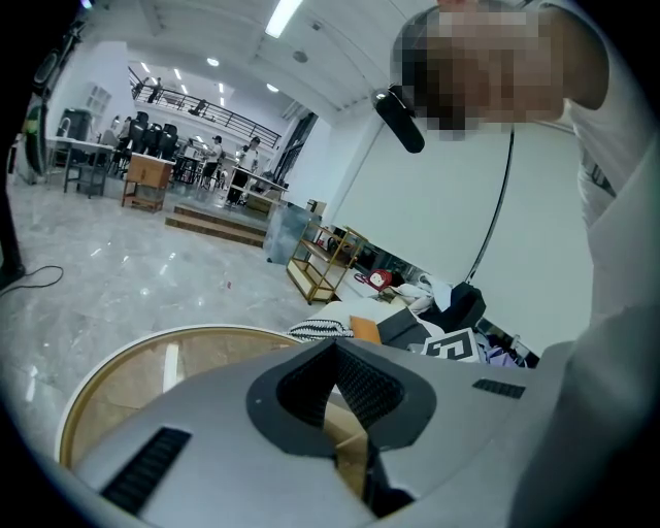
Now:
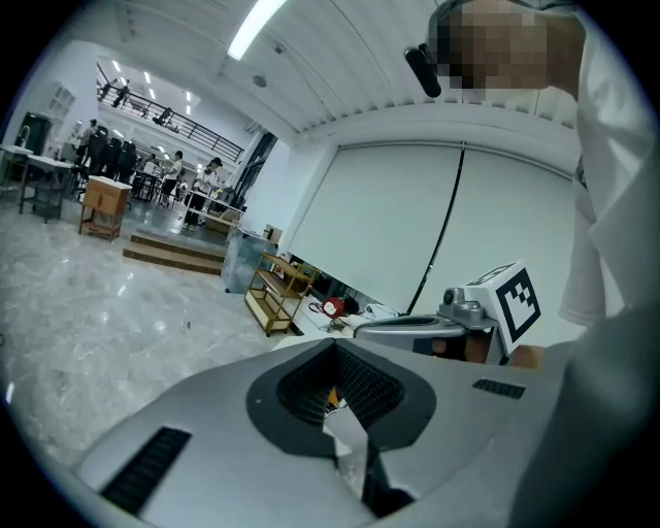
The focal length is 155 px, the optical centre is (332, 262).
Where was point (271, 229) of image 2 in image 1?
[315, 202]
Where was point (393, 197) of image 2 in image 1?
[446, 165]
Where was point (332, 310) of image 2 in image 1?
[379, 282]
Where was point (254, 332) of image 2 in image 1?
[295, 299]
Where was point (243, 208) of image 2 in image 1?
[285, 185]
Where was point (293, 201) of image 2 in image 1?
[337, 174]
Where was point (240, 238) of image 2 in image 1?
[285, 208]
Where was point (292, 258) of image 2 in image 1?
[336, 230]
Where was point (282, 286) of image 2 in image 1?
[326, 256]
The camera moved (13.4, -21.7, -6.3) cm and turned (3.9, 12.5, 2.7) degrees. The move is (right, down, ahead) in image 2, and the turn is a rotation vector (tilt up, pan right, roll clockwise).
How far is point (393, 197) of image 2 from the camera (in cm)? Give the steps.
In image 1: (446, 165)
Lens distortion: too large to triangulate
Depth by eye ≈ 146.9 cm
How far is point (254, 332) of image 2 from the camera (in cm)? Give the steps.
In image 1: (295, 299)
Lens distortion: too large to triangulate
Depth by eye ≈ 132.9 cm
